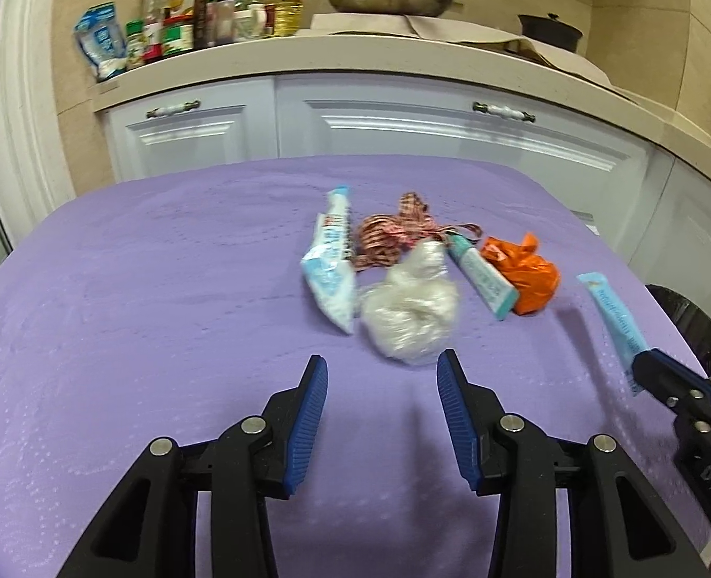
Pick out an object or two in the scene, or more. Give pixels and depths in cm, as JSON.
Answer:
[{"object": "white-and-blue snack wrapper", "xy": [331, 266], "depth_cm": 19.8}, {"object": "scrunched orange plastic bag", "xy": [526, 272], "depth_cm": 18.8}, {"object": "teal-and-white tube-shaped packet", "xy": [482, 272], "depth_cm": 20.9}]

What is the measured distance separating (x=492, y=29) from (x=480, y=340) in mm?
600

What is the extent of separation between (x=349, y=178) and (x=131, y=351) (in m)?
0.28

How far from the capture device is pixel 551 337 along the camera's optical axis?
18.2 cm

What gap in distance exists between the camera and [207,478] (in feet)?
0.22

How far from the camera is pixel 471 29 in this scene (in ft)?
1.41

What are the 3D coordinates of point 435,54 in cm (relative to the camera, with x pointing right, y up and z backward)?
(11.7, 36.5, -39.3)

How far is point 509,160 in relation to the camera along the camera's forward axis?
1.707 ft

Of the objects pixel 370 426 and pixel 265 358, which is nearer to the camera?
pixel 370 426

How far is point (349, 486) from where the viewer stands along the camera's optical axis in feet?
0.40

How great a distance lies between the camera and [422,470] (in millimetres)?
127

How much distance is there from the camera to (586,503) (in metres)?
0.05

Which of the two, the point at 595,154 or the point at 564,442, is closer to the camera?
the point at 564,442

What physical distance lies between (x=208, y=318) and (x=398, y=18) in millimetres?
671

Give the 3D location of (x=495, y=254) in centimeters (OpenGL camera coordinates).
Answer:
(9.6, 2.4, -20.6)

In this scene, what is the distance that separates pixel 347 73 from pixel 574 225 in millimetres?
406

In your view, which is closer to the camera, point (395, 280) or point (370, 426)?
point (370, 426)

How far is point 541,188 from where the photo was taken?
1.251 feet
